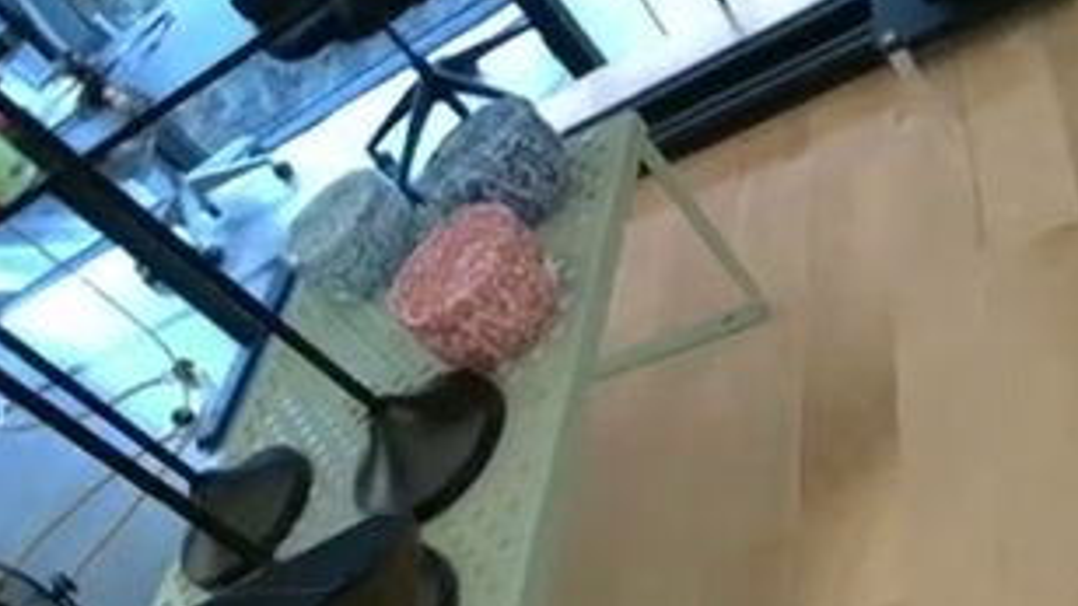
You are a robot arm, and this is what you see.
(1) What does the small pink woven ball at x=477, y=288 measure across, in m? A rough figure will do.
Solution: Roughly 0.06 m
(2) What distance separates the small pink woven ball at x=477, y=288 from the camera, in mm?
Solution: Roughly 419 mm
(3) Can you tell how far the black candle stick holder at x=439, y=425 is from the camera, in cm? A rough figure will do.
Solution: Roughly 42 cm
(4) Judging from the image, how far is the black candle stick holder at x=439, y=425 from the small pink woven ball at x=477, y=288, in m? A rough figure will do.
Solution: Roughly 0.05 m
